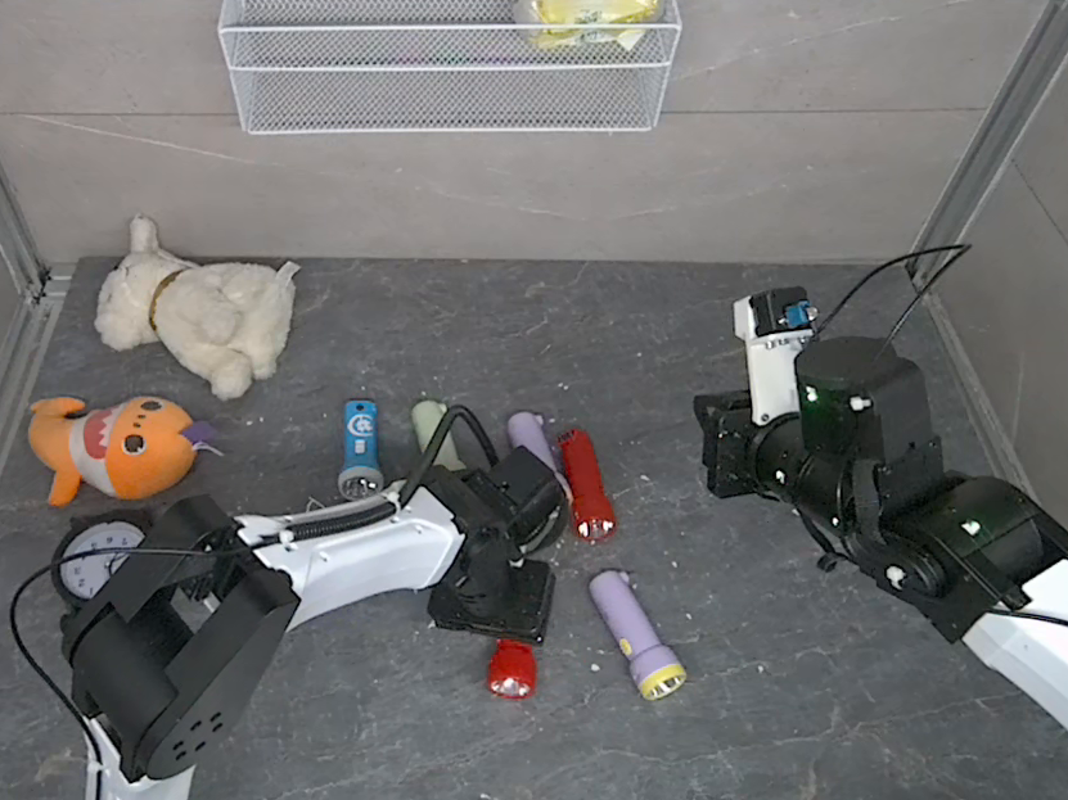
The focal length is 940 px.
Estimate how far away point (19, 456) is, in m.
1.048
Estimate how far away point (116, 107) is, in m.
1.070
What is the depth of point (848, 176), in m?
1.159
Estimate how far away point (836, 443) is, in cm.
55.1
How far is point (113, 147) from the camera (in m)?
1.122
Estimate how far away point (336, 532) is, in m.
0.577
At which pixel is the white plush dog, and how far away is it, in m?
(230, 322), 1.044 m
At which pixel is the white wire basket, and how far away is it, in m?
(514, 45), 0.918 m
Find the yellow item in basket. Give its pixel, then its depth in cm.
(578, 13), 86.1 cm
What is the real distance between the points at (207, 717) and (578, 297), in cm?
81.9
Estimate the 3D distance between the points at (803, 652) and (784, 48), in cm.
63.4
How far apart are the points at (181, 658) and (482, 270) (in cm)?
80.4
